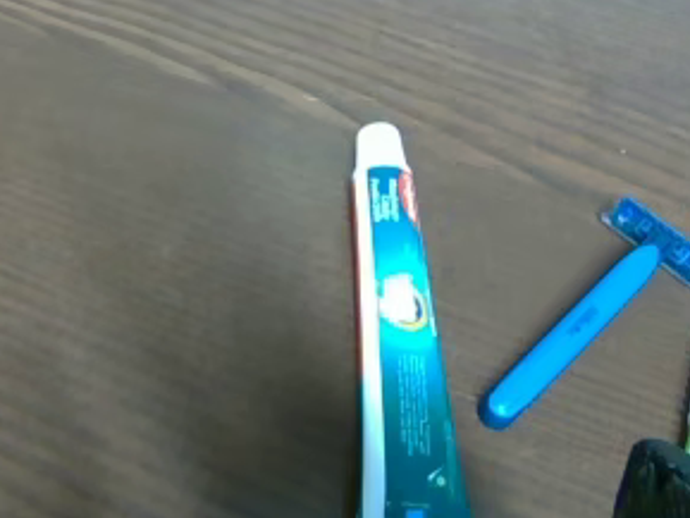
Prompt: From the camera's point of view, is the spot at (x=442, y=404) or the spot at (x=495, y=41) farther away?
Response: The spot at (x=495, y=41).

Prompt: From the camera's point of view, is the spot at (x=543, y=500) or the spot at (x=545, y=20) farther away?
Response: The spot at (x=545, y=20).

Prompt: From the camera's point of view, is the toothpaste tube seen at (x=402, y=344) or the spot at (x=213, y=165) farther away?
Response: The spot at (x=213, y=165).

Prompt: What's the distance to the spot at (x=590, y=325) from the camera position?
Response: Around 26.6 cm.

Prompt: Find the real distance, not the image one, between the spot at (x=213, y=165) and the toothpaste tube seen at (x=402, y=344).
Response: Around 10.0 cm.

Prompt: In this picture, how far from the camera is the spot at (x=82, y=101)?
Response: Around 28.9 cm.

